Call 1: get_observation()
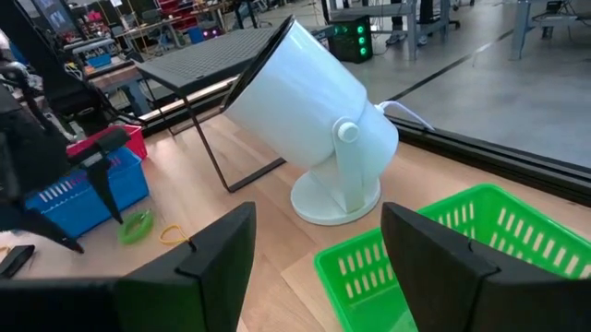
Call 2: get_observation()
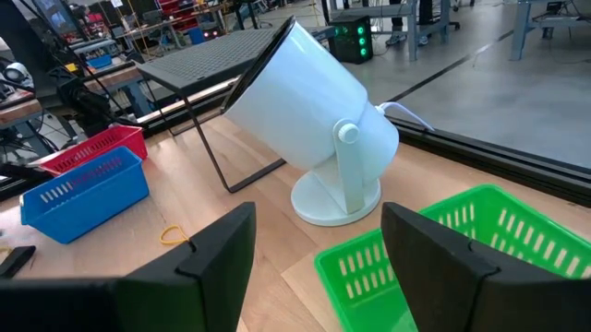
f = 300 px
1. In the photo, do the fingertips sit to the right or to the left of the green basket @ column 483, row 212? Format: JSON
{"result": "left"}
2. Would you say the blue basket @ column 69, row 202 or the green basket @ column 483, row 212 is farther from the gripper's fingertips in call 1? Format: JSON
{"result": "blue basket"}
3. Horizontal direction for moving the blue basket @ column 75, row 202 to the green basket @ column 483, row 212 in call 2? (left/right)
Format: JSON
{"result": "right"}
